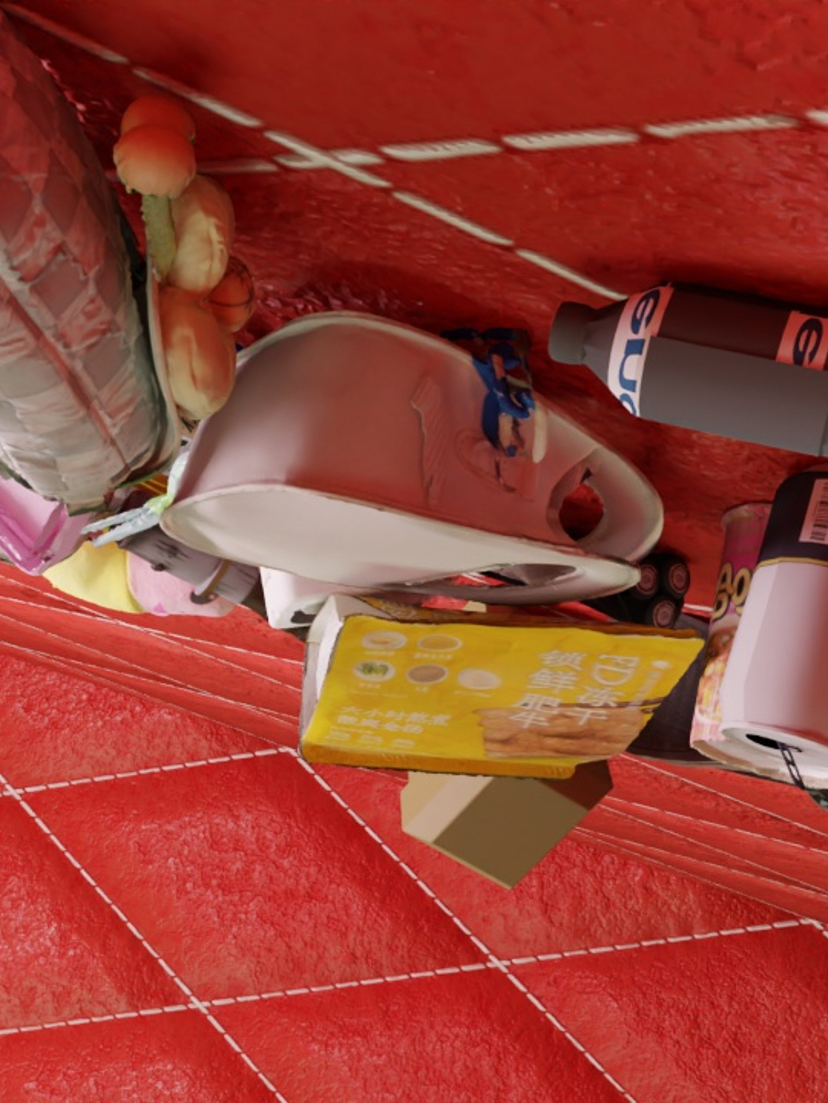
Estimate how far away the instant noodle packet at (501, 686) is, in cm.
70.8
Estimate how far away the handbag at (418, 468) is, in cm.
61.5
